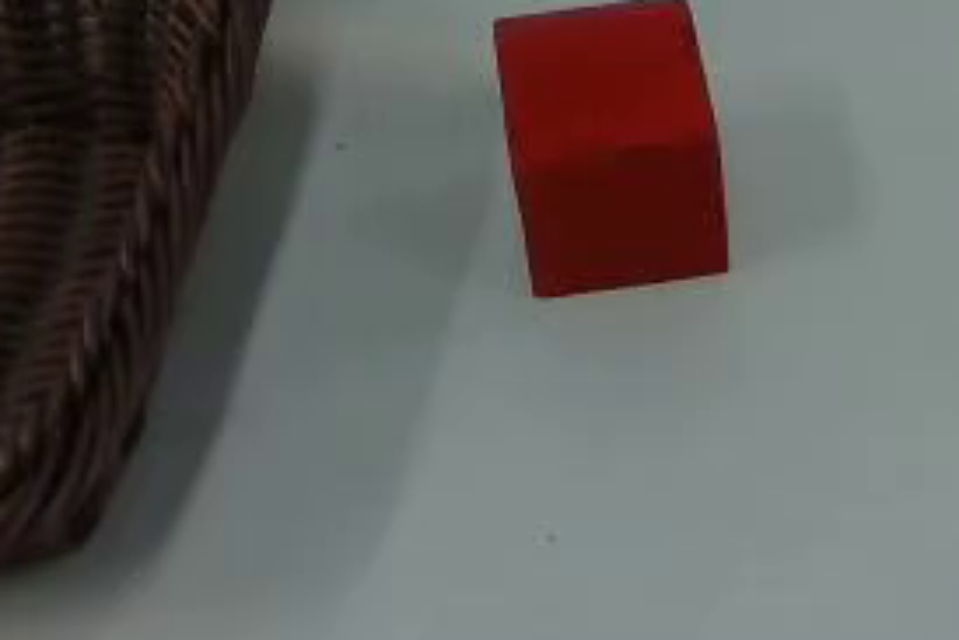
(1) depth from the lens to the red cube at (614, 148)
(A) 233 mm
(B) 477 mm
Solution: B
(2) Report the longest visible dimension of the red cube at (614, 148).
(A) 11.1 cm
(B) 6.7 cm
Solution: B
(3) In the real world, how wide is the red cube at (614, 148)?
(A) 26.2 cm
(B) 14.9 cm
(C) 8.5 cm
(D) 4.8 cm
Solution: D
